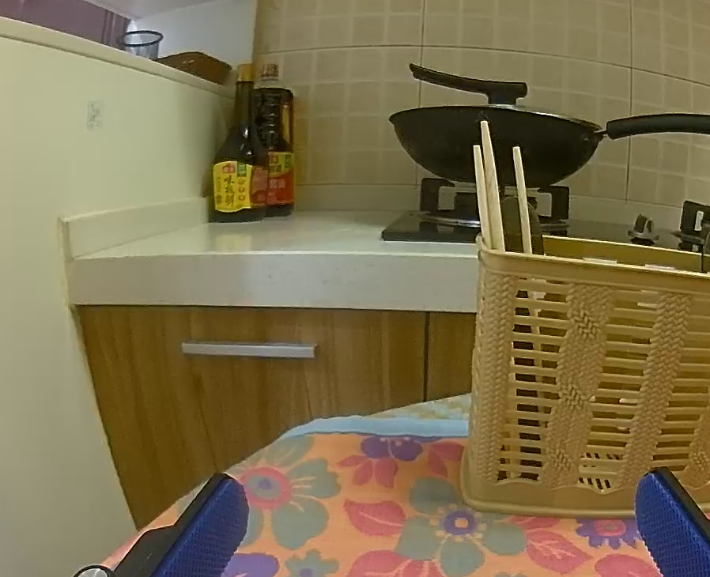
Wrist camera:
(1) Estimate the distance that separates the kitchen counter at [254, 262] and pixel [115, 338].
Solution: 0.203 m
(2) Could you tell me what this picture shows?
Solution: It shows a kitchen with a pan on a stove, two bottles on a white counter, and a woven-look plastic basket holding chopsticks on a colourful floral cloth, with blue gripper fingers at the bottom edges.
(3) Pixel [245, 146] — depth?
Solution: 0.783 m
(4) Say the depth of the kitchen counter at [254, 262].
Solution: 0.443 m
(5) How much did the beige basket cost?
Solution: The photo can't tell me that.
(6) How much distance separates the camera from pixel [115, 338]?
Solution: 0.502 m
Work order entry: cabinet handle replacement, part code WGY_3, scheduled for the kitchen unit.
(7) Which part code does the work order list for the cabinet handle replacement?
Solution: The work order lists part code WGY_3.
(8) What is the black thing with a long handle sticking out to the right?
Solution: It is a wok-style pan with a lid on it.
